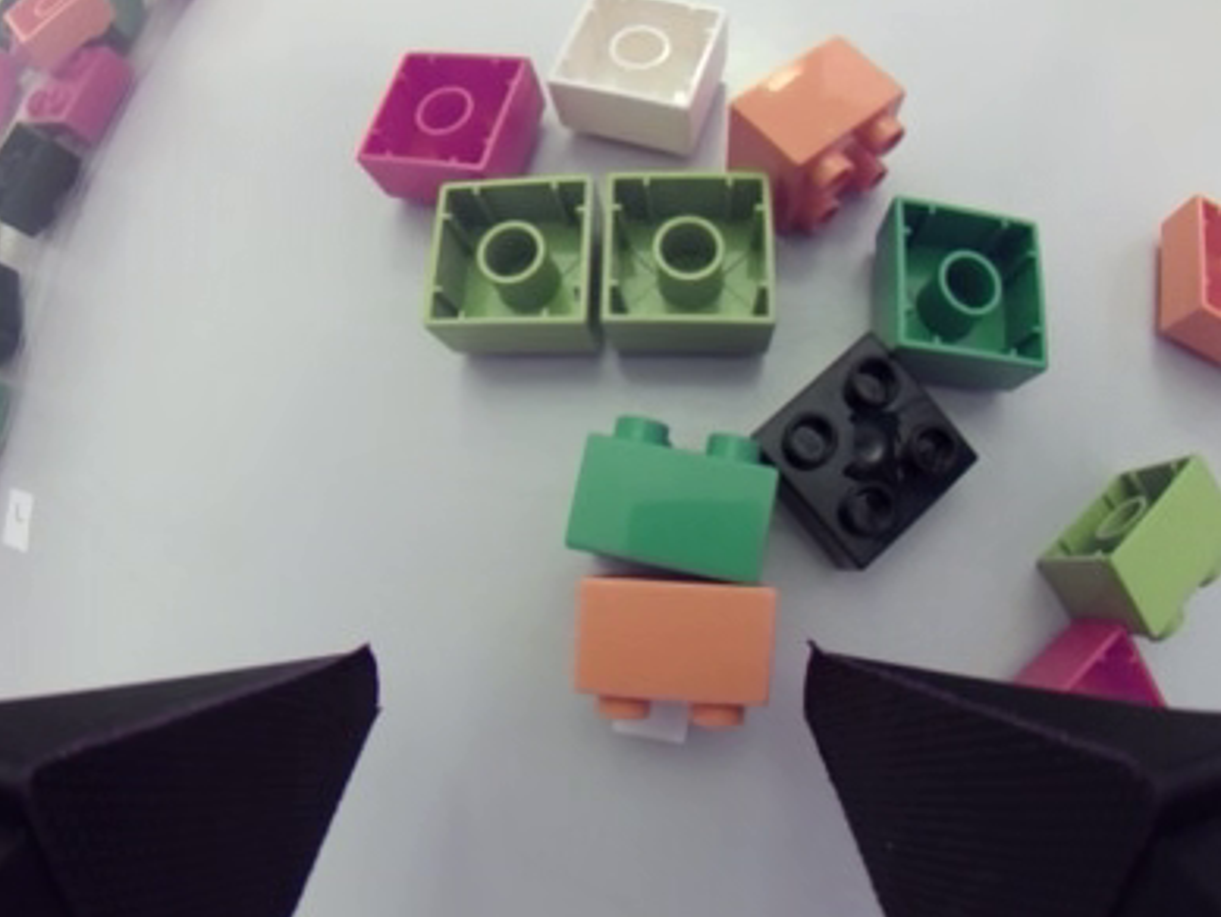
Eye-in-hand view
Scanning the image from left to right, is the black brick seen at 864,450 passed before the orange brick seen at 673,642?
no
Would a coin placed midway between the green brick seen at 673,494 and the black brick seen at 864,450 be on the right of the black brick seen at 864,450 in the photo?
no
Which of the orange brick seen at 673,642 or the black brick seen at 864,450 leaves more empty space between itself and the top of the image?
the orange brick
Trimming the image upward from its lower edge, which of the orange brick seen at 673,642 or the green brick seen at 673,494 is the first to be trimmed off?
the orange brick
